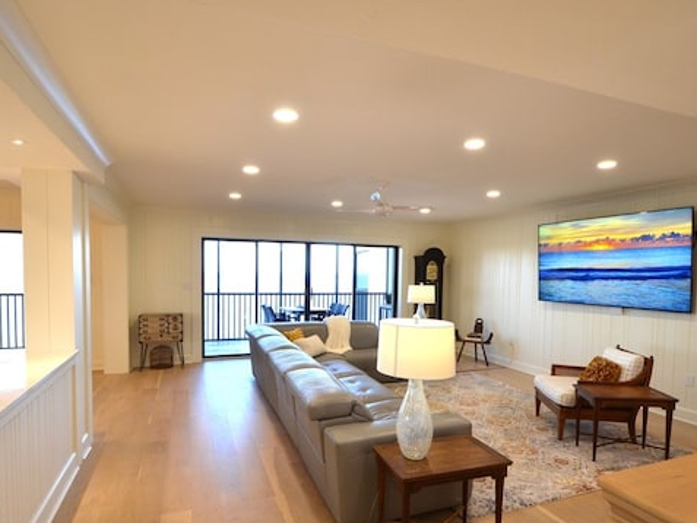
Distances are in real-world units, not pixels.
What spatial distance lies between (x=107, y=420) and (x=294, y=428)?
205cm

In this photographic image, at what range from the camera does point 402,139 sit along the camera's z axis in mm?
2803

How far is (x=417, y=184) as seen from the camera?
13.9 feet

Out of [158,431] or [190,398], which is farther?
[190,398]

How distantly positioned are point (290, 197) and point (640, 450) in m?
4.41

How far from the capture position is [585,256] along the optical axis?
492 centimetres

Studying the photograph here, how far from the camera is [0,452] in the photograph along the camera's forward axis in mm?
1657

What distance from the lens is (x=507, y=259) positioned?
6353 millimetres

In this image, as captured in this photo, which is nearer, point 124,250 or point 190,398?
point 190,398

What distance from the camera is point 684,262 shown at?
4.01 metres

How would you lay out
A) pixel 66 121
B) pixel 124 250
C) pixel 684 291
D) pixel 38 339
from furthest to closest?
pixel 124 250
pixel 684 291
pixel 38 339
pixel 66 121

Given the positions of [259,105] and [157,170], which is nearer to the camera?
[259,105]

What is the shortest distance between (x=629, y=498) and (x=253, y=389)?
4.64 meters

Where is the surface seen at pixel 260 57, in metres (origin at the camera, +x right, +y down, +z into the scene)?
(-0.39, -0.88, 1.72)

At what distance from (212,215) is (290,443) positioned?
4080 mm

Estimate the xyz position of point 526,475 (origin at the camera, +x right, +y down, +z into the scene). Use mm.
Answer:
(1298, 1569, 2837)

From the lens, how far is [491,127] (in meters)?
2.58

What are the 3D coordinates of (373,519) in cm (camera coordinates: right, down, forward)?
(14, 148, 217)

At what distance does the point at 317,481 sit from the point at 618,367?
116 inches

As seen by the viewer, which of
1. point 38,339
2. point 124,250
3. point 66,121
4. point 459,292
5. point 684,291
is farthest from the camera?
point 459,292

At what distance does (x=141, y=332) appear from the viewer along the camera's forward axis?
18.0ft

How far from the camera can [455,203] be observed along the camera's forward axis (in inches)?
214

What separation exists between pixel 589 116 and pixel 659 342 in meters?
3.25
